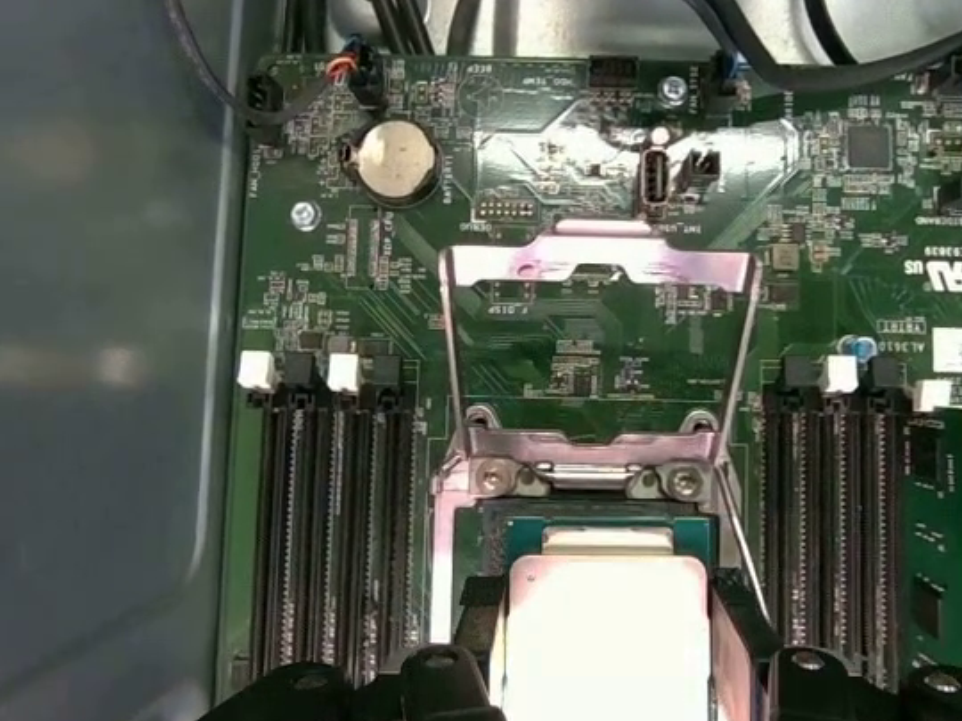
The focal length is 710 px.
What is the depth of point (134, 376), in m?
0.14
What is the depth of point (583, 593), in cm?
14.7
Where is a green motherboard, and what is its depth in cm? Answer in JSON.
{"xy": [856, 235], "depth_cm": 18.3}
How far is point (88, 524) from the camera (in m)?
0.13
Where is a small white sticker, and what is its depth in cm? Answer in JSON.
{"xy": [957, 346], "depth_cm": 18.0}
